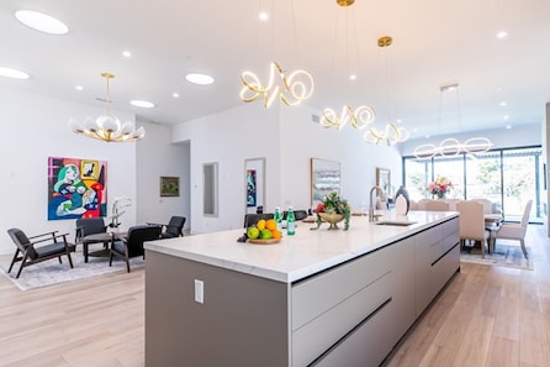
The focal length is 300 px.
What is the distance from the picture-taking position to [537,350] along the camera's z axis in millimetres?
2144

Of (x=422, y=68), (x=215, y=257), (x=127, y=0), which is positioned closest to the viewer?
(x=215, y=257)

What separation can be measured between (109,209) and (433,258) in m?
7.64

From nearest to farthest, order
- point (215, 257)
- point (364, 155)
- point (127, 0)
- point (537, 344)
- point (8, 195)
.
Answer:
1. point (215, 257)
2. point (537, 344)
3. point (127, 0)
4. point (8, 195)
5. point (364, 155)

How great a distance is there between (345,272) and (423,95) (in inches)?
252

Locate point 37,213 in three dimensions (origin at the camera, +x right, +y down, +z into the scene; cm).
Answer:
(-518, 67, 698)

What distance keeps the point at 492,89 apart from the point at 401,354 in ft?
21.1

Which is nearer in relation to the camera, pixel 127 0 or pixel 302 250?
pixel 302 250

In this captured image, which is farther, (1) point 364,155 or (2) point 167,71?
(1) point 364,155

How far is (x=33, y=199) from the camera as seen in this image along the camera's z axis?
22.8 ft

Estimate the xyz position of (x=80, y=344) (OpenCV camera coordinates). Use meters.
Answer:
(-1.64, 1.38, 2.65)

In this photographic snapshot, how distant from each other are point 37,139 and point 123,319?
5.88m

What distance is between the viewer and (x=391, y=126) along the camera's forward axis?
199 inches

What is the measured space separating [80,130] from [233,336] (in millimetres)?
5718

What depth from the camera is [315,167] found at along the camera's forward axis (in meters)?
7.41

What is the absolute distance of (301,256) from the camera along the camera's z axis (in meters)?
1.56

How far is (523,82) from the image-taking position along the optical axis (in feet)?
18.5

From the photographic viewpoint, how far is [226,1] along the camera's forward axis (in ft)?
11.2

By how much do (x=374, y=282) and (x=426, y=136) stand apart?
11.5m

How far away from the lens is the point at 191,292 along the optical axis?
5.62ft

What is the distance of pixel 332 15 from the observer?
3.56 metres

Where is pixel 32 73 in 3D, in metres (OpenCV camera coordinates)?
(-4.33, -1.97, 5.78)
